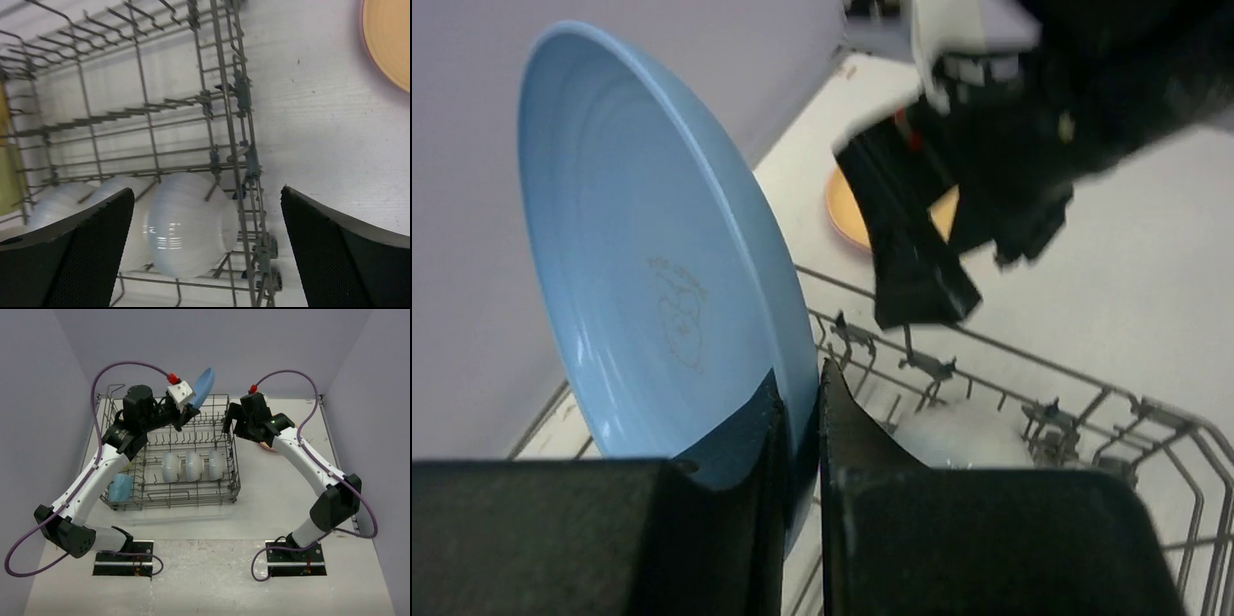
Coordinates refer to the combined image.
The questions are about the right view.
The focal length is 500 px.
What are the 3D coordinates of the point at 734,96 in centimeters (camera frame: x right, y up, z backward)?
(-13.3, 29.5, -67.8)

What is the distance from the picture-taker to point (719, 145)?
0.114m

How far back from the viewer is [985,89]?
20.9 cm

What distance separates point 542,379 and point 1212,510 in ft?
2.236

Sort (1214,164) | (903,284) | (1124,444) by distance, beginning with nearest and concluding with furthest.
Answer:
1. (903,284)
2. (1124,444)
3. (1214,164)

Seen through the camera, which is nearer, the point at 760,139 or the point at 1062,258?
the point at 1062,258

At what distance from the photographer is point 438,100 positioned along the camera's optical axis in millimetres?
402

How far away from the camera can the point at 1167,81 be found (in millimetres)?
167

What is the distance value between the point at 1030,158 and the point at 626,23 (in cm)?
48.3

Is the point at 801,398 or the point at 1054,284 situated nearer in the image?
the point at 801,398

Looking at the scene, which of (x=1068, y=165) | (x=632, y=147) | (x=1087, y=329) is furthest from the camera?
(x=1087, y=329)

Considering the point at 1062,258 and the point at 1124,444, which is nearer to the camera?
the point at 1124,444

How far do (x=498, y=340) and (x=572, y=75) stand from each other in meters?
0.450

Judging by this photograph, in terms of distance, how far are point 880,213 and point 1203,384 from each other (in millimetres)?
421

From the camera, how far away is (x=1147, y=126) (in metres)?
0.179

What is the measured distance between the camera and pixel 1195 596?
1.285ft

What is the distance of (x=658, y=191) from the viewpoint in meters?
0.174

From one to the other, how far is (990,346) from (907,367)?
89 mm

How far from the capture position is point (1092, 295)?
0.530m

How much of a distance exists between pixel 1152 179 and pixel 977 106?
1.615 ft

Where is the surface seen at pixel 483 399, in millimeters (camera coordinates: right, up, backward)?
(-368, -93, -523)

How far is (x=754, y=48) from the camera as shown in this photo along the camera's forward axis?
0.678m

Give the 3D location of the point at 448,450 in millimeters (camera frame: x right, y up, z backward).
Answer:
(-395, -144, -511)
